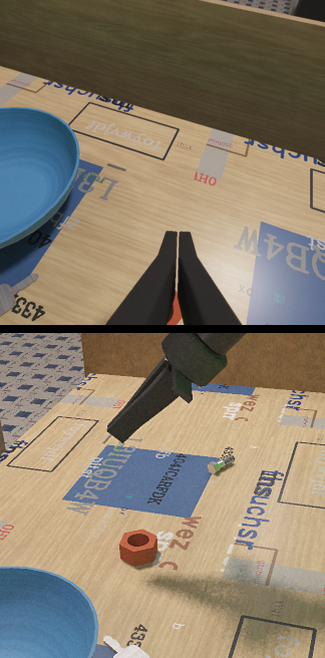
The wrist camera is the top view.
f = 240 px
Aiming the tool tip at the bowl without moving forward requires 0.226 m left and 0.011 m up.
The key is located 0.220 m from the end effector's fingertips.
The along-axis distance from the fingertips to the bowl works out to 0.187 m.
